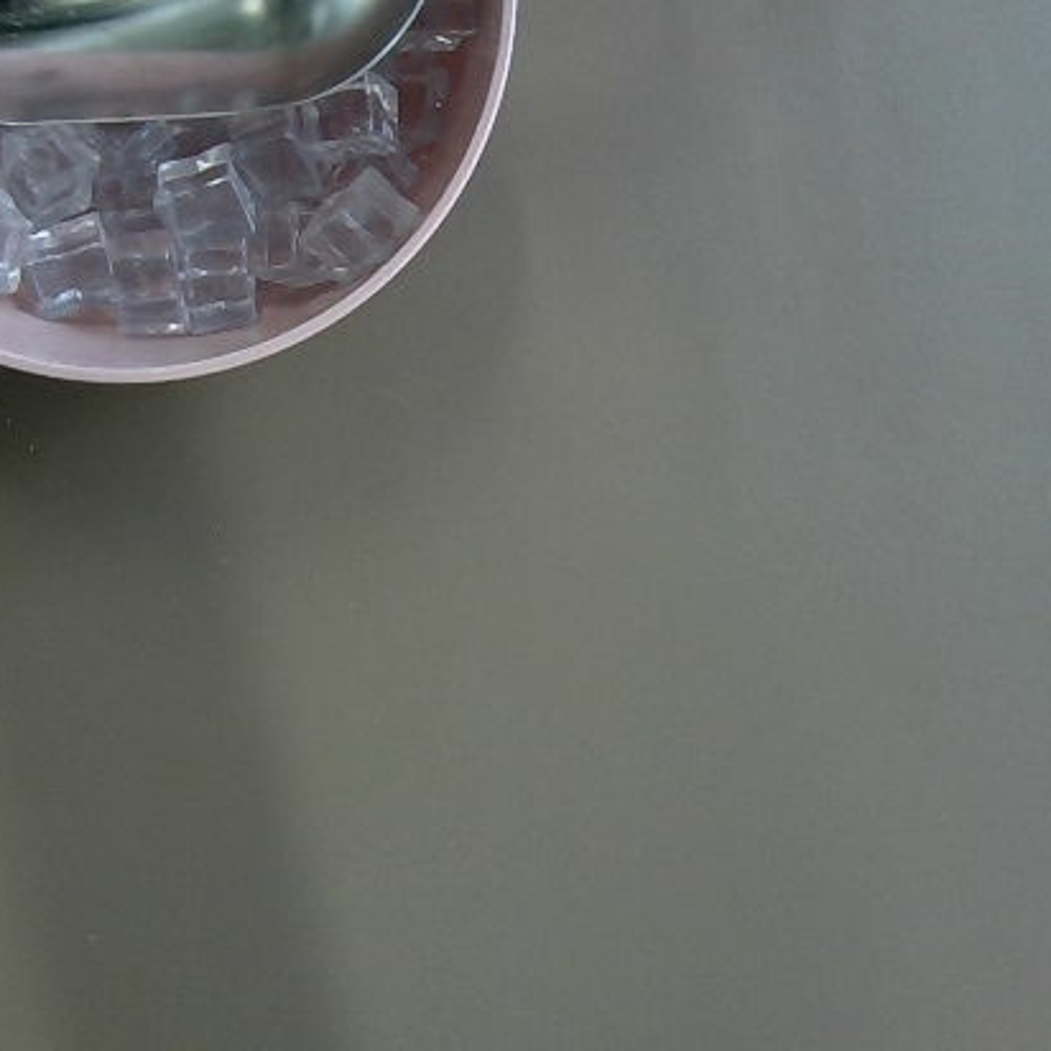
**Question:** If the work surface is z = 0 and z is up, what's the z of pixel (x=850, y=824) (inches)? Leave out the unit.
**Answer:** 0

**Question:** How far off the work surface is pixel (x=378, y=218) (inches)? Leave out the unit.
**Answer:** 3

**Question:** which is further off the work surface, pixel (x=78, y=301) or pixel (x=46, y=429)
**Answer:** pixel (x=78, y=301)

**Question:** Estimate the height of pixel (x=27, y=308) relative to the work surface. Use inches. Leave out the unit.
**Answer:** 2

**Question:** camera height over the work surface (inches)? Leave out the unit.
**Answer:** 16

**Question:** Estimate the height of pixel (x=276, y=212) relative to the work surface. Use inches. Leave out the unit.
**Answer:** 2

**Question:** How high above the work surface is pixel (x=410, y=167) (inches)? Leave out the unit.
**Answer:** 2

